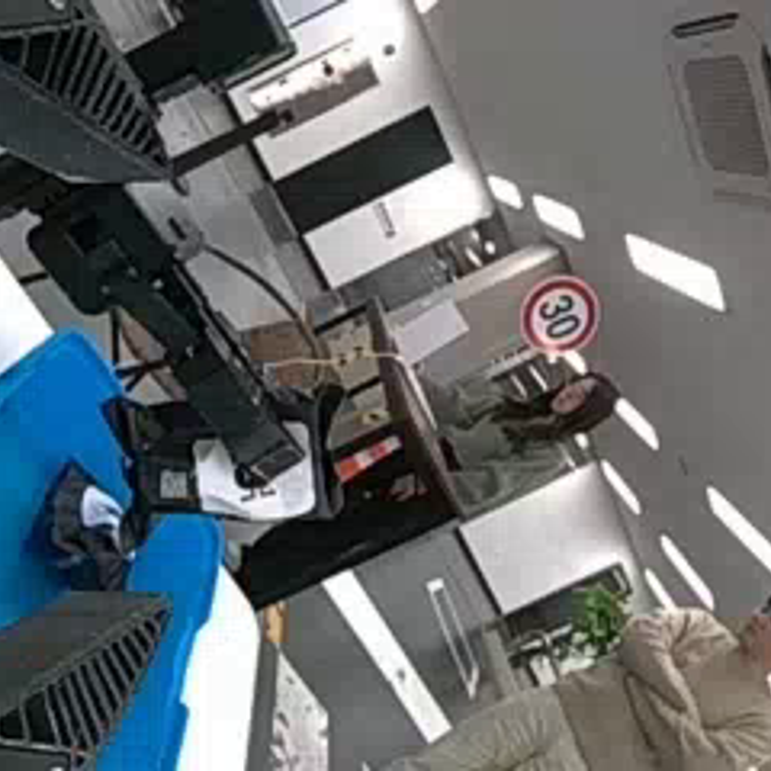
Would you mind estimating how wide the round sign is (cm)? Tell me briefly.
43 centimeters wide.
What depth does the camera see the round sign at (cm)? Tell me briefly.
About 398 centimeters.
